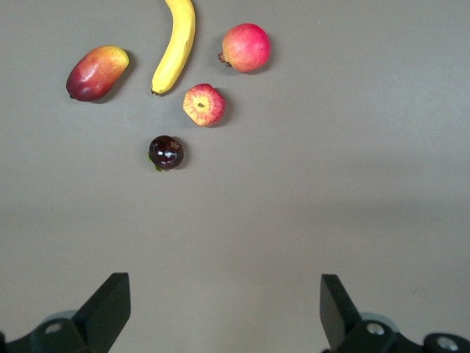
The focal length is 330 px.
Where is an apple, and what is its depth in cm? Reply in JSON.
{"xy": [203, 104], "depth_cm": 52.7}
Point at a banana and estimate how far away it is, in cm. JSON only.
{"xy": [176, 38], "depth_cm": 54.3}
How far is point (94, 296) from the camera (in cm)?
12.7
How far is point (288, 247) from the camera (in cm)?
61.3
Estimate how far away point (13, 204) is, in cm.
63.2
